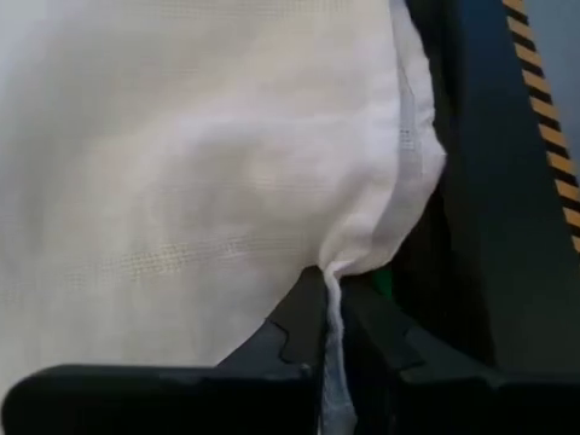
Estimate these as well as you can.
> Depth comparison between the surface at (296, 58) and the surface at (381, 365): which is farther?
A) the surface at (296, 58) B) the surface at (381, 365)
A)
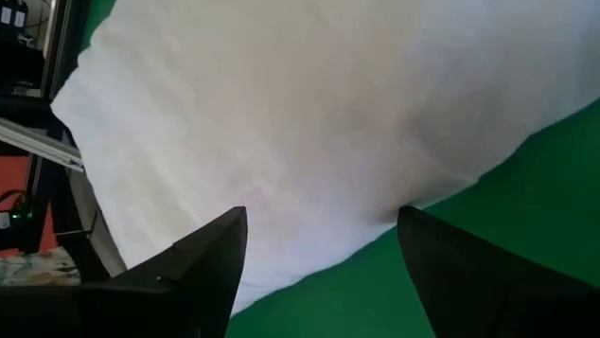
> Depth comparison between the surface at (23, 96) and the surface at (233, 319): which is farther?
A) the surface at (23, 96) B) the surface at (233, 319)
A)
